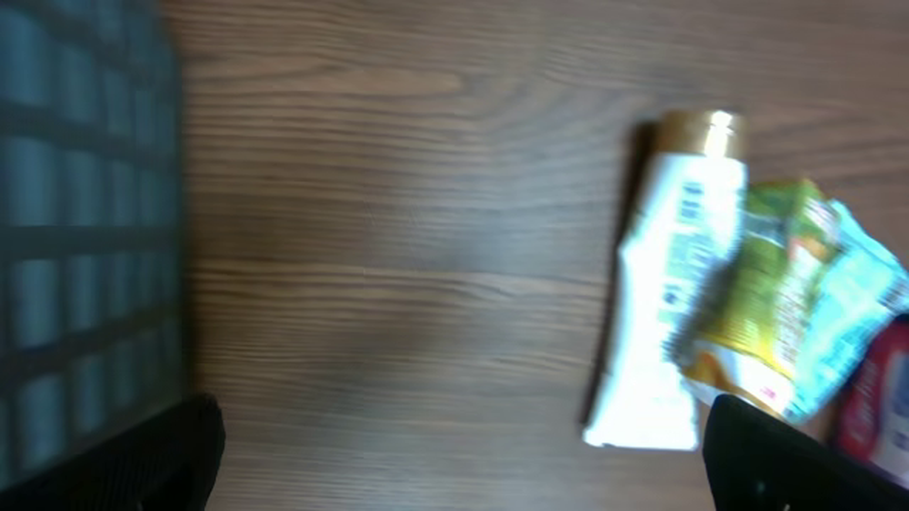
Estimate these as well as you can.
Input: Compared with the jaws, is the teal packet at pixel x=862, y=290 on the left or the right?
Output: Right.
Input: What's the forward offset of the teal packet at pixel x=862, y=290 from the fingertips along the tool axis? Measure in m.
Output: 0.173 m.
